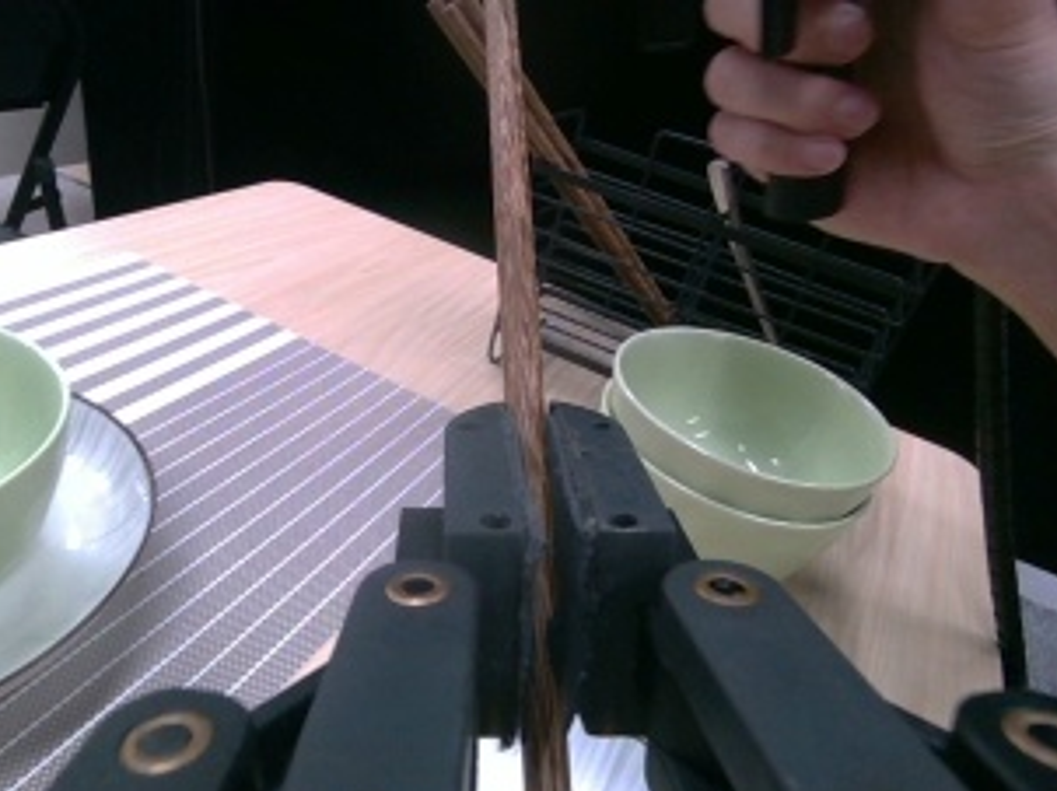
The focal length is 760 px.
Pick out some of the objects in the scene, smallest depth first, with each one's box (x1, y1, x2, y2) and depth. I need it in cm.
- light green bowl: [640, 458, 868, 578], 30.0 cm
- metal spoon: [707, 158, 780, 343], 35.8 cm
- light green bowl: [612, 329, 896, 522], 37.8 cm

